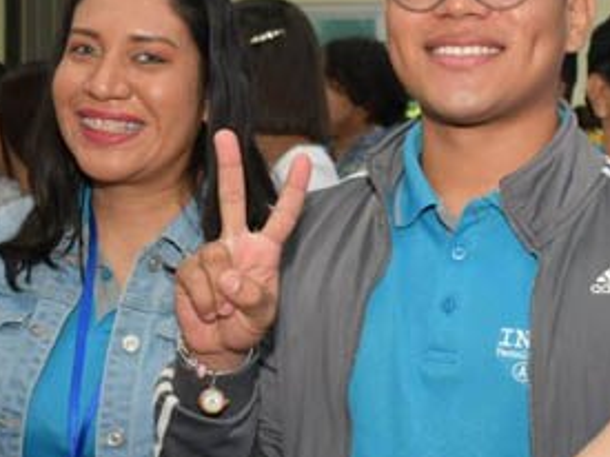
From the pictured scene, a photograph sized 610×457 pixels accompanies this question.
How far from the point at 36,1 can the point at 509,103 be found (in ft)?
24.2

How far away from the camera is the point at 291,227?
1731 mm

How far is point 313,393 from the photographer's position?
5.72 ft

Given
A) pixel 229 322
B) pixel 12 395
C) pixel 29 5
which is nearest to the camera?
pixel 229 322

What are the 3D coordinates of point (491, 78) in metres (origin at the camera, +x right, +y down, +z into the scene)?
(0.22, -0.17, 1.79)

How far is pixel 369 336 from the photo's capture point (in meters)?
1.74

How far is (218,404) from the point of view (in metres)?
1.73

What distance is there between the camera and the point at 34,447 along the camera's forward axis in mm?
2034

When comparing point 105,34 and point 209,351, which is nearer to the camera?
point 209,351

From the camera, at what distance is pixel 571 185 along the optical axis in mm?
1748

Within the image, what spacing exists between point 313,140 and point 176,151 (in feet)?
3.53

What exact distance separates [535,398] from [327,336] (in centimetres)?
26

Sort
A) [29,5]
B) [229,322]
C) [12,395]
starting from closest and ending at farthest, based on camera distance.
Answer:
[229,322], [12,395], [29,5]

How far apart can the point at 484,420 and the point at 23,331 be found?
0.73 metres

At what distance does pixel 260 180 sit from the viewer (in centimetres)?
222

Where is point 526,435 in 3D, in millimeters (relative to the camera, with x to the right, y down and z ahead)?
(237, 222, 1639)

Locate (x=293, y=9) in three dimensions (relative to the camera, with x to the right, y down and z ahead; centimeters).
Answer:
(-2, -45, 324)

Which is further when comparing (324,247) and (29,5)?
(29,5)

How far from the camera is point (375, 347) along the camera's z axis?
5.66ft

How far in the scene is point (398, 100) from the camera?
4.33 meters

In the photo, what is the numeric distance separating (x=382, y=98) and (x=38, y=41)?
4729mm

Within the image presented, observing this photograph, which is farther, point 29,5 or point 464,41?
point 29,5

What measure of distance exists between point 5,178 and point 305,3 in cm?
664
